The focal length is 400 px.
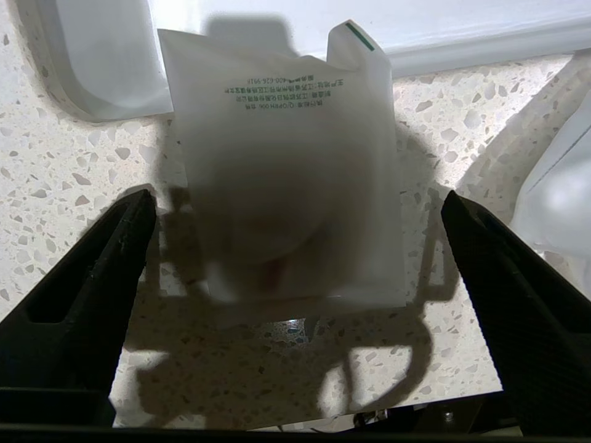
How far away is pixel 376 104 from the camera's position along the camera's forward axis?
0.11 metres

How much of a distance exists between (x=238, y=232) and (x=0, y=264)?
82mm

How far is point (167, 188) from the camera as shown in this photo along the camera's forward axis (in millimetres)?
126

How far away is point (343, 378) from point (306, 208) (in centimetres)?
7.5

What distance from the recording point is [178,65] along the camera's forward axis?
0.340ft

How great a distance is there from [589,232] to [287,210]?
92mm

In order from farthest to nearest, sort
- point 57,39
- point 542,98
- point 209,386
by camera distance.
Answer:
point 209,386 → point 542,98 → point 57,39

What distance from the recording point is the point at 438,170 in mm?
135

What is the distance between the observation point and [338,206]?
127 mm

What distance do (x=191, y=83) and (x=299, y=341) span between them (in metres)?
0.10

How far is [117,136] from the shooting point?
0.12 metres

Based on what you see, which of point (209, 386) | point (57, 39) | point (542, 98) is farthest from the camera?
point (209, 386)

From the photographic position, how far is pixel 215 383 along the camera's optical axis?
0.496ft

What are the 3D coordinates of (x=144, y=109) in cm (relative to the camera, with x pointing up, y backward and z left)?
(3.4, -11.8, 4.6)

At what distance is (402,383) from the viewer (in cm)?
16.1

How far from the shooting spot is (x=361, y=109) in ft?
0.37

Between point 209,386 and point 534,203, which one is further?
point 209,386

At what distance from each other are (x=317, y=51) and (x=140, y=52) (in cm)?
5.2

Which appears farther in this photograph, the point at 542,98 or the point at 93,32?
the point at 542,98

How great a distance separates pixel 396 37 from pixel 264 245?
0.07m

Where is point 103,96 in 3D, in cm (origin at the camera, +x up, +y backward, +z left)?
(3.7, -11.5, 5.7)

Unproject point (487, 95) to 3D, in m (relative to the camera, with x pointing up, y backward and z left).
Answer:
(0.039, -0.129, -0.060)
